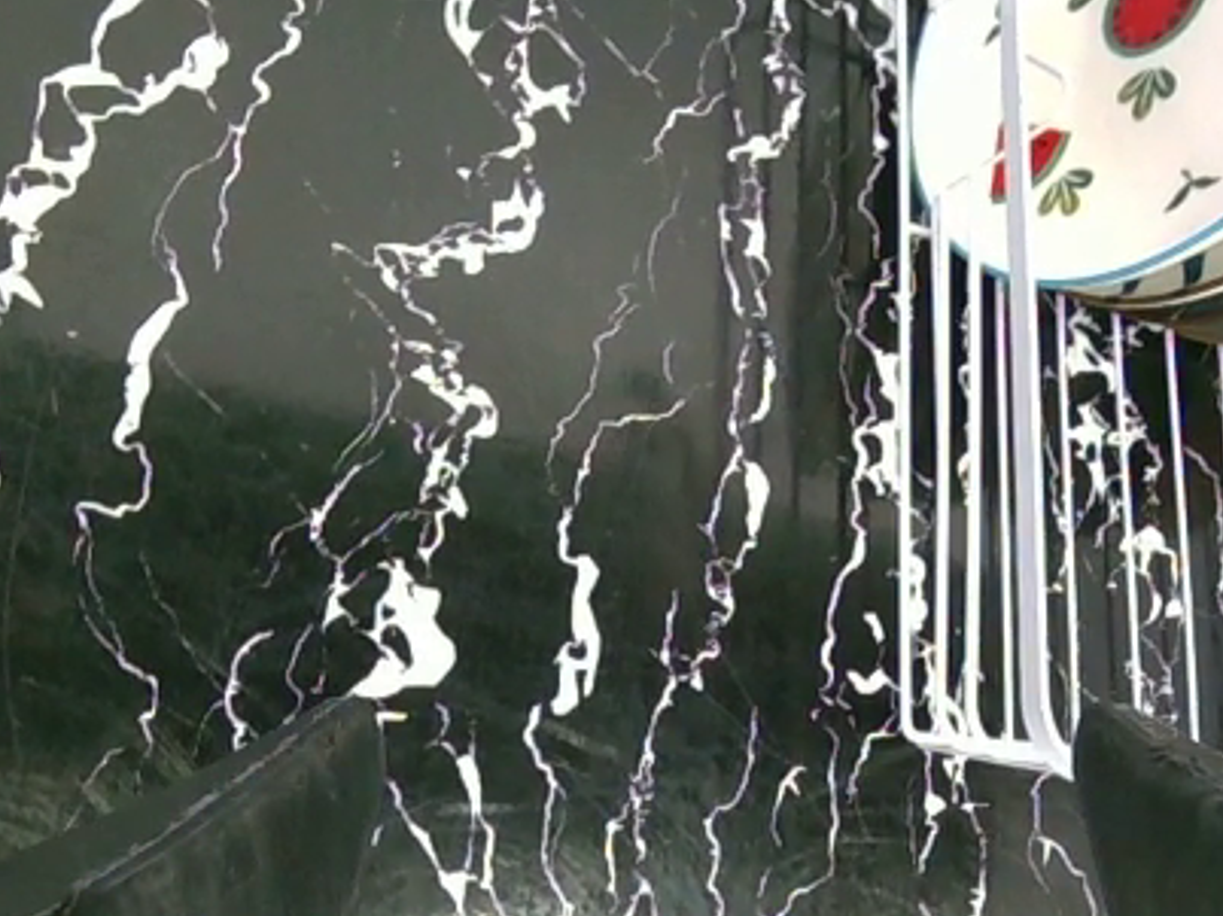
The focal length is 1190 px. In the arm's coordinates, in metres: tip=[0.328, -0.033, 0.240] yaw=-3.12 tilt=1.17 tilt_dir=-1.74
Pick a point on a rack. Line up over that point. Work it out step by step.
Rack: pixel (1206, 540)
Spot straight below the gripper: (419, 831)
Offset right in the picture ≈ 0.322 m
Offset up in the picture ≈ 0.133 m
Picture right, in the arm's axes = (cos(yaw), sin(yaw)) = (cos(-3.12), sin(-3.12)) = (-1.000, -0.022)
Picture up, in the arm's axes = (-sin(yaw), cos(yaw)) = (0.022, -1.000)
Move = offset right · picture right + offset up · picture up = 0.322 · (-1.000, -0.022) + 0.133 · (0.022, -1.000) = (-0.319, -0.140) m
Goal = tip + move = (0.328, -0.033) + (-0.319, -0.140) = (0.009, -0.173) m
Length of the move = √((-0.319)² + (-0.140)²) = 0.348 m
Lined up before the move (within 0.02 m)? 0.348 ≥ 0.02, so no
